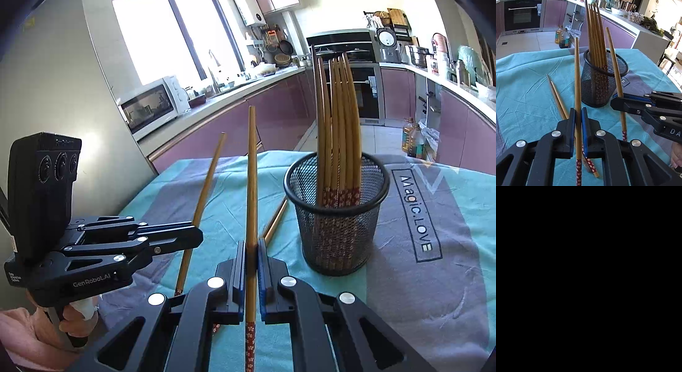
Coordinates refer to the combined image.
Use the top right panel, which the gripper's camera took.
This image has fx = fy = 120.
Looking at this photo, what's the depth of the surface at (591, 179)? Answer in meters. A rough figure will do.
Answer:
0.15 m.
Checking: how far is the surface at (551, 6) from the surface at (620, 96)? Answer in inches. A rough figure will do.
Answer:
91 in.
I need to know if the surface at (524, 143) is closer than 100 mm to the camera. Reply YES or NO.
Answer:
YES.
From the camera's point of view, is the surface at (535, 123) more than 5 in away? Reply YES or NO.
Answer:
YES.
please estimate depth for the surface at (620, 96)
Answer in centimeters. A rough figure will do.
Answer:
15 cm.
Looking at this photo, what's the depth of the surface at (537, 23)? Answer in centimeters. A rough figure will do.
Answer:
178 cm.
